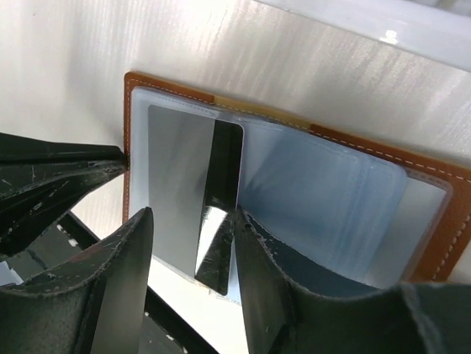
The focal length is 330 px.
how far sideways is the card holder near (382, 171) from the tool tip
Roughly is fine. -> 0.06 meters to the right, roughly.
